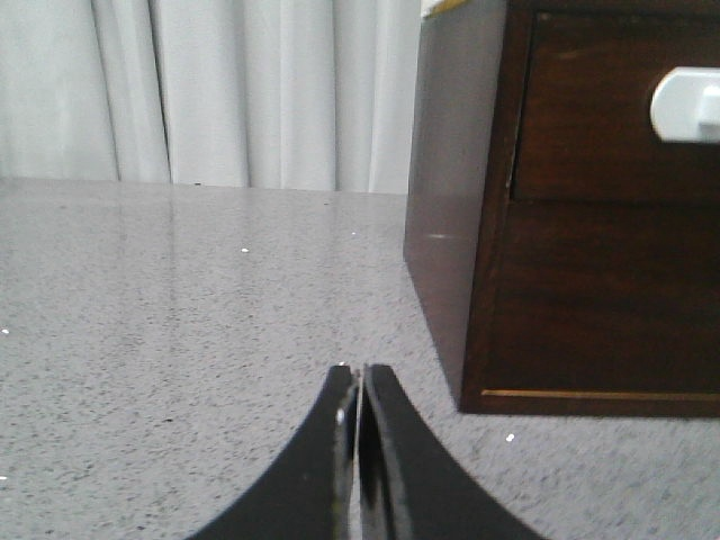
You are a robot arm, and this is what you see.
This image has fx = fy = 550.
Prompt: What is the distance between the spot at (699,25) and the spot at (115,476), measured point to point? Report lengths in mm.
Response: 321 mm.

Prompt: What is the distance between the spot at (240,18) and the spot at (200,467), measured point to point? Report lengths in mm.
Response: 607 mm.

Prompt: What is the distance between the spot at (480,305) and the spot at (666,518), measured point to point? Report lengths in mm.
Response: 118 mm.

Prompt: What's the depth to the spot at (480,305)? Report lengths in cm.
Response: 27.8 cm.

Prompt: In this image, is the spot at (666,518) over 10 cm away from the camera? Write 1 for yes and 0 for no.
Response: 1

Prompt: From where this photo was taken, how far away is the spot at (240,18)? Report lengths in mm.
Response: 710 mm.

